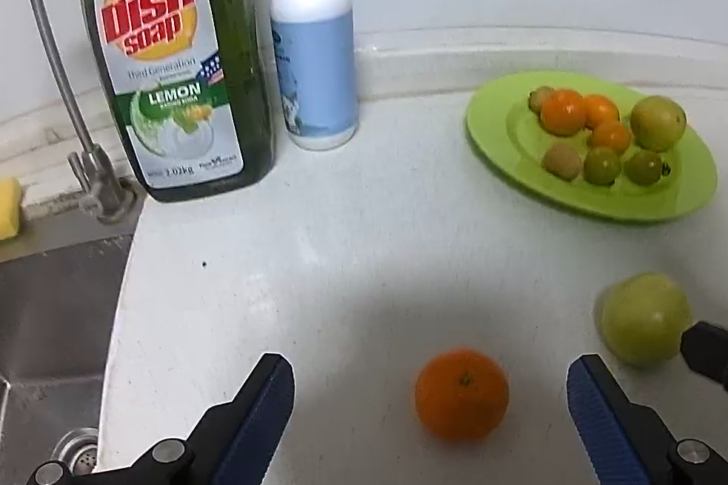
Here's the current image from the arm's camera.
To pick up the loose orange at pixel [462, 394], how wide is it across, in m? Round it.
I'd put it at 0.04m.
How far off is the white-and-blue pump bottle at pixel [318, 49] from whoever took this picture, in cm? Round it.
29cm, roughly.
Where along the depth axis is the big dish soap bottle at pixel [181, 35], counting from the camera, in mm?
Approximately 219mm.
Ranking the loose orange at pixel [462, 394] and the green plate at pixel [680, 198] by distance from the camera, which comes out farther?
The green plate sits farther back.
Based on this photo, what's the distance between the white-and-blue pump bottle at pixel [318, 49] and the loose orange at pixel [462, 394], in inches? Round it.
They're about 9in apart.
